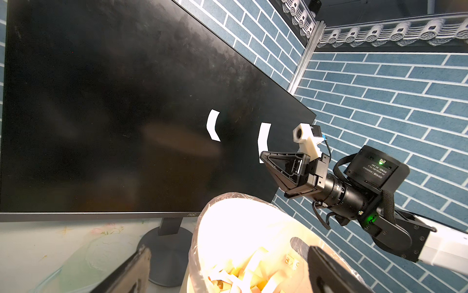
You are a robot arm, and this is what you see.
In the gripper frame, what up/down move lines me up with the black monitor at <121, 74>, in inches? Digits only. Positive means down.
-3.1

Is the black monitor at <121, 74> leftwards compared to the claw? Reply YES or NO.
YES

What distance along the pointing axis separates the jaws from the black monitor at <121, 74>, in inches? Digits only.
7.8

